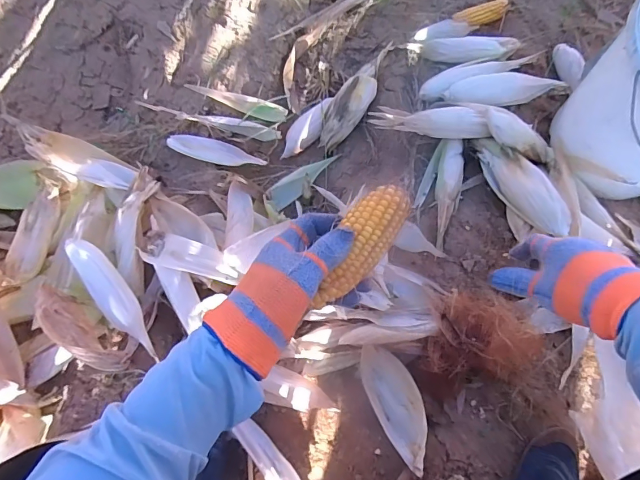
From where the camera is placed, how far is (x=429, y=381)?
2.164ft

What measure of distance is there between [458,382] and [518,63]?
66.8 centimetres

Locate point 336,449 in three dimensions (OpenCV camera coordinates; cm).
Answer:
(2.8, 34.1, 65.9)

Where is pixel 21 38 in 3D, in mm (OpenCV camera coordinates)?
(-707, -481, 1026)

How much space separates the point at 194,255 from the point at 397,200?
459 mm

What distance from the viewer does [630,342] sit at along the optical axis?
9.99 inches

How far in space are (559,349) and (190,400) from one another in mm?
660

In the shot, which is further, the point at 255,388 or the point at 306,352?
the point at 306,352

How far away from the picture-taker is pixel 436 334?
66.4 cm

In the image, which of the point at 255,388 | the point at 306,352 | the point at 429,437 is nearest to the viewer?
the point at 255,388

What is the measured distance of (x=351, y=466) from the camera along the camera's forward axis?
64.7cm

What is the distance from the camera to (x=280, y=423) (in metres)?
0.705

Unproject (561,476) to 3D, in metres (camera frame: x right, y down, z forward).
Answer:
(0.364, 0.358, 0.585)

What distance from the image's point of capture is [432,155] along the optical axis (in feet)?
2.600

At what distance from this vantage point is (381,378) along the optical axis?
0.677 m

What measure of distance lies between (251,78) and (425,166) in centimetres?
44.9

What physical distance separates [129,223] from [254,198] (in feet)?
0.742

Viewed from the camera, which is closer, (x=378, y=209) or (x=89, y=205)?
(x=378, y=209)

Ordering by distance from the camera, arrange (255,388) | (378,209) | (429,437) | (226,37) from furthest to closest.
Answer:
(226,37), (429,437), (378,209), (255,388)

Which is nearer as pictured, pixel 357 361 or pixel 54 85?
pixel 357 361

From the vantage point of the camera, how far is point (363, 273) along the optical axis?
1.084ft

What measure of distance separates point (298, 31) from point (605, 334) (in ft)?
3.164

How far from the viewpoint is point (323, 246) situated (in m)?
0.304
